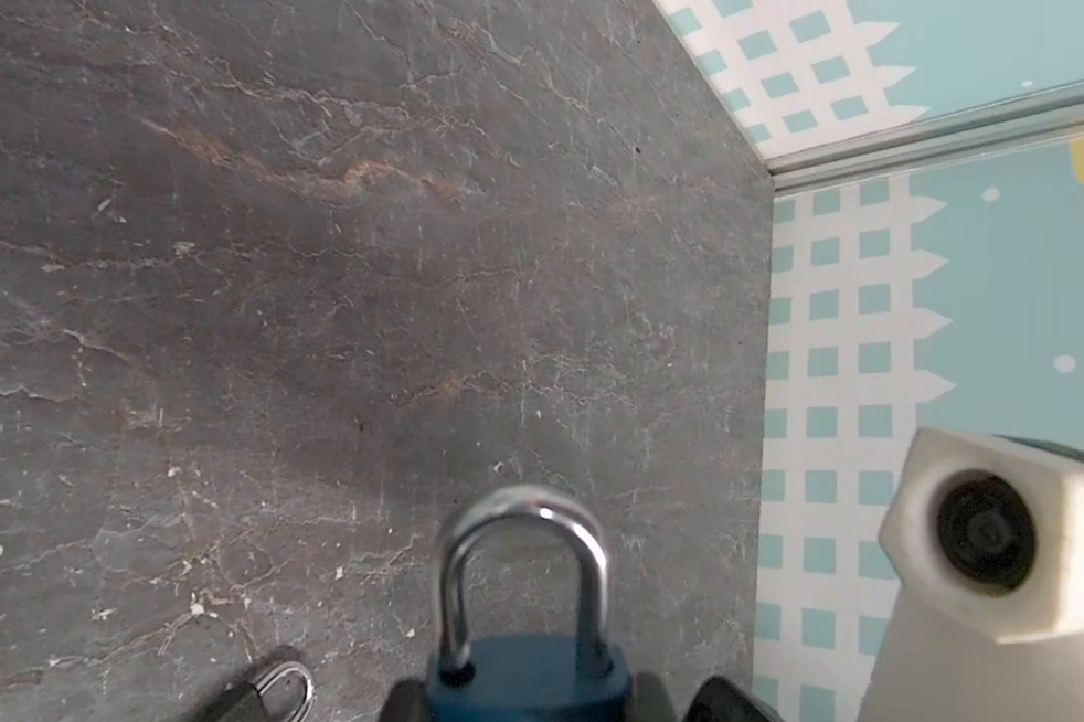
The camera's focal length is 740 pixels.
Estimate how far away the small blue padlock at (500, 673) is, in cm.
8.9
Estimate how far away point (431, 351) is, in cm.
38.1
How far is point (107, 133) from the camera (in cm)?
26.7
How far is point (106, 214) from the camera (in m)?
0.264
